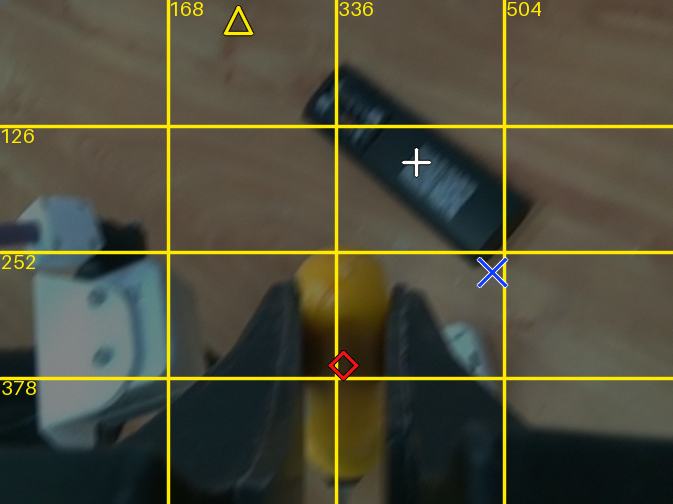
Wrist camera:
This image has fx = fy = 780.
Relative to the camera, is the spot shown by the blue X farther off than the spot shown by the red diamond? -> Yes.
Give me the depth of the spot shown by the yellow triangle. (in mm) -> 517 mm.
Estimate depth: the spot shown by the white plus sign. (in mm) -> 388 mm.
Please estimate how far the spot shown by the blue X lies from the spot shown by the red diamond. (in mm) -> 246 mm.
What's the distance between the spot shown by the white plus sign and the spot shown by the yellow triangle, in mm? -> 200 mm.
